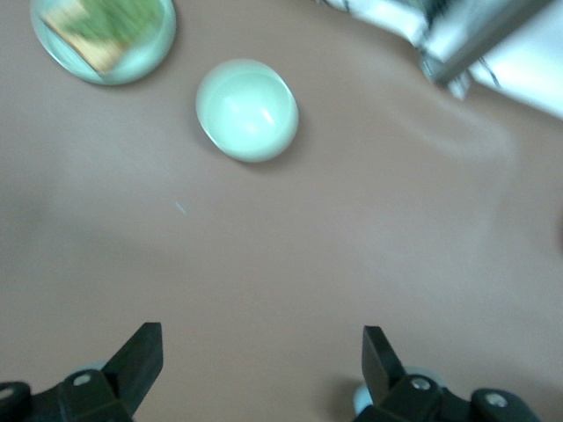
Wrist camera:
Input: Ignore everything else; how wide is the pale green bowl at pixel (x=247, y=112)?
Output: approximately 5.3 in
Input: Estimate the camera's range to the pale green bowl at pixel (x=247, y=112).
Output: approximately 20.7 in
